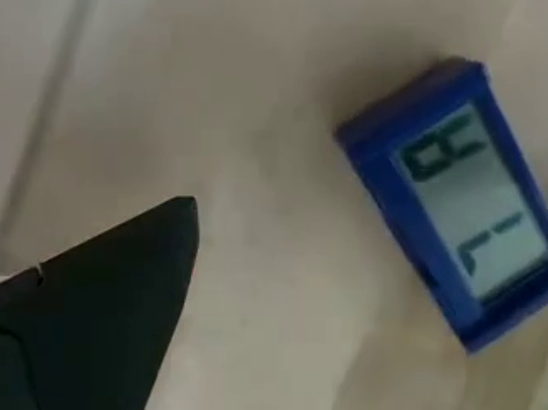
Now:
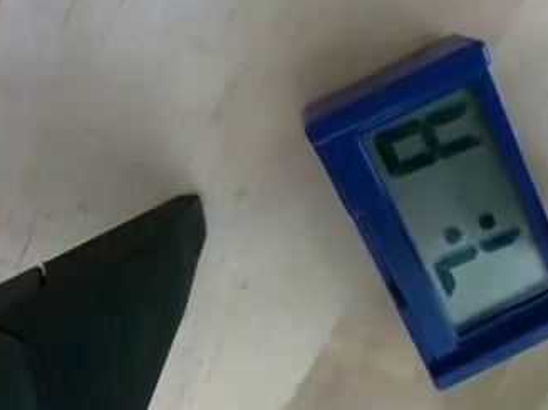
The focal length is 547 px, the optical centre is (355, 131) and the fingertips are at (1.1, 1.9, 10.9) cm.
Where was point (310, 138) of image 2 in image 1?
[351, 157]
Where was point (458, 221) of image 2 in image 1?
[473, 212]
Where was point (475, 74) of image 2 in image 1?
[478, 91]
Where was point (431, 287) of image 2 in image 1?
[456, 268]
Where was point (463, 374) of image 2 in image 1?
[488, 337]
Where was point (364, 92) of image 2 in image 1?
[391, 115]
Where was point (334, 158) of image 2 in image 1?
[369, 171]
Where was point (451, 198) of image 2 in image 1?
[466, 193]
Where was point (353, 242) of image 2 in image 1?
[386, 239]
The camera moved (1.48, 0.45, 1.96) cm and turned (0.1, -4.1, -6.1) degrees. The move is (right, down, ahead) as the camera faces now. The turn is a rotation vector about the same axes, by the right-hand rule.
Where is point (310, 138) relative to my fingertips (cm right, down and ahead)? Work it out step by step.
Same point in image 1: (351, 157)
Lens distortion: small
Corrected for the turn = (351, 157) rotated by (-0.1, 4.1, 6.1) degrees = (387, 160)
Shift in x = 387 - 310 = 77 px
Pixels from centre = 387 - 355 = 32 px
Depth = (focal length × move right - pixels from centre × move ahead) / shift = (547 × 1.48 - 32 × 1.96) / 77 = (809.56 - 62.72) / 77 = 746.84 / 77 = 9.7 cm
Right of the camera = (x - centre x) × depth / focal length = (310 - 355) × 9.7 / 547 = -0.8 cm
Down from the camera = (y - centre y) × depth / focal length = (138 - 131) × 9.7 / 547 = 0.1 cm
Offset = (right, down, depth) - fingertips = (-0.8, 0.1, 9.7) - (1.1, 1.9, 10.9) = (-1.9, -1.8, -1.2) cm
Would the fingertips close on that exact spot? no
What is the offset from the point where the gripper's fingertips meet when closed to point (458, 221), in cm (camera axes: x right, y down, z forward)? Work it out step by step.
Same point in image 1: (473, 212)
Lens distortion: small
Corrected for the turn = (473, 212) rotated by (-0.1, 4.1, 6.1) degrees = (505, 229)
Shift in x = 505 - 458 = 47 px
Pixels from centre = 505 - 355 = 150 px
Depth = (focal length × move right - pixels from centre × move ahead) / shift = (547 × 1.48 - 150 × 1.96) / 47 = (809.56 - 294) / 47 = 515.56 / 47 = 11.0 cm
Right of the camera = (x - centre x) × depth / focal length = (458 - 355) × 11.0 / 547 = 2.1 cm
Down from the camera = (y - centre y) × depth / focal length = (221 - 131) × 11.0 / 547 = 1.8 cm
Offset = (right, down, depth) - fingertips = (2.1, 1.8, 11.0) - (1.1, 1.9, 10.9) = (1.0, -0.1, 0.1) cm
Would the fingertips close on that exact spot? yes
